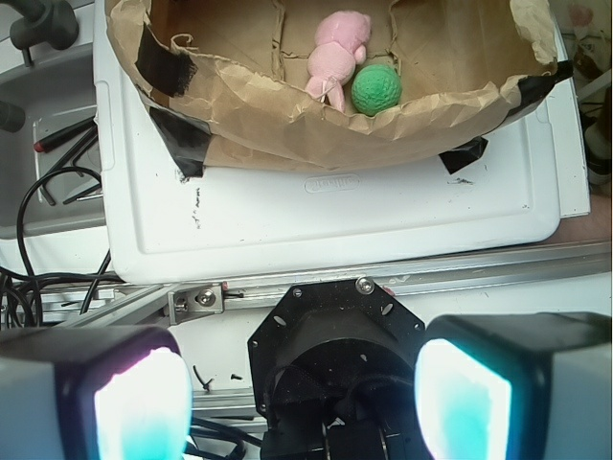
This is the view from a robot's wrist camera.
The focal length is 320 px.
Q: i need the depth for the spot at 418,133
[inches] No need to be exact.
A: 6 inches
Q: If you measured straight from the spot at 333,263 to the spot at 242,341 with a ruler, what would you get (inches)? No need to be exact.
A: 5 inches
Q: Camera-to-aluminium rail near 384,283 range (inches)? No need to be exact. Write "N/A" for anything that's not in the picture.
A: 11 inches
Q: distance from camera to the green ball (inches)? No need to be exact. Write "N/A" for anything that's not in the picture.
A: 10 inches
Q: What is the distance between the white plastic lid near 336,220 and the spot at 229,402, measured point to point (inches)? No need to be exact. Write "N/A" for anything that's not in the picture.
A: 8 inches
